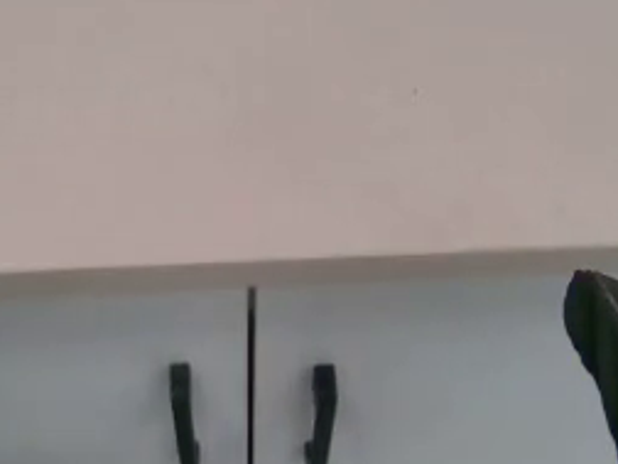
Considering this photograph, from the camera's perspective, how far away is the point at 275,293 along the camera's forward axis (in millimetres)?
404

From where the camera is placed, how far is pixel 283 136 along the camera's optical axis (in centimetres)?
45.1

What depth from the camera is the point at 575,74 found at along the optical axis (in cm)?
50.8

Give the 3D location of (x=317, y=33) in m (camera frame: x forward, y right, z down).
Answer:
(0.527, 0.003, -0.125)

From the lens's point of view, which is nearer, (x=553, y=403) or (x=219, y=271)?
(x=219, y=271)

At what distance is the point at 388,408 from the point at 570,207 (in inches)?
6.26

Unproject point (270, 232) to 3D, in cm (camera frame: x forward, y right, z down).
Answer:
(39.7, -2.0, 0.0)

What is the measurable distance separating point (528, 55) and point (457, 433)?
23.8 centimetres

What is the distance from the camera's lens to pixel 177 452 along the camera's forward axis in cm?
50.4

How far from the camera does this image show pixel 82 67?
0.486 meters

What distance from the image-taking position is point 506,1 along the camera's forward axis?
0.567 m

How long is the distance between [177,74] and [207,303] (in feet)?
0.512

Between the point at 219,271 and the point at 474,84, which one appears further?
the point at 474,84

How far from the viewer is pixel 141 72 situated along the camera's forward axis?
485mm

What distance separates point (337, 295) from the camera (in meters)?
0.411

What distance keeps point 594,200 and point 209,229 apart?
195mm

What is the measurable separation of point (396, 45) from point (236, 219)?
7.29 inches

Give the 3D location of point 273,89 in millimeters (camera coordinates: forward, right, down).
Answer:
(480, -23, -83)

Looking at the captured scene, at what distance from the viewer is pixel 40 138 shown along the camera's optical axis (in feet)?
1.429

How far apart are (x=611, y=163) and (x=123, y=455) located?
334mm
